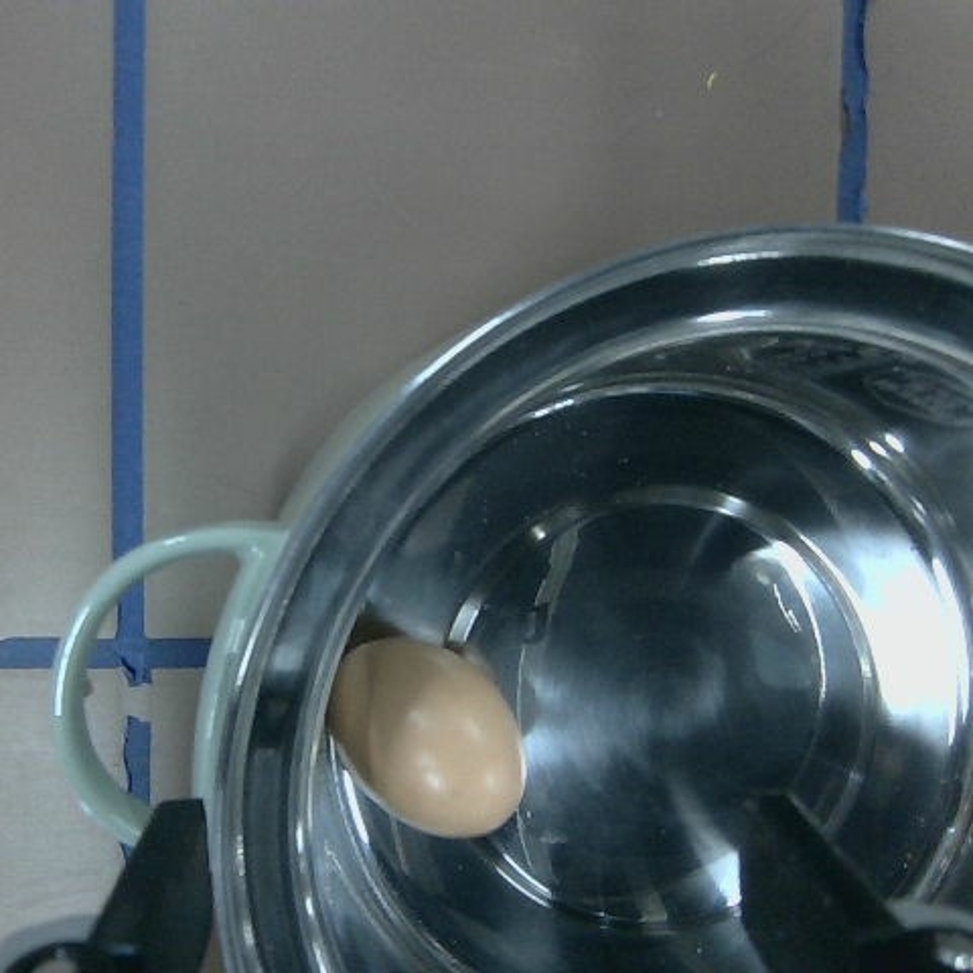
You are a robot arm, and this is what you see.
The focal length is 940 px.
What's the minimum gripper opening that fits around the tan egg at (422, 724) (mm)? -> 44 mm or so.
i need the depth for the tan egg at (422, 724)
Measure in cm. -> Roughly 24 cm from the viewpoint.
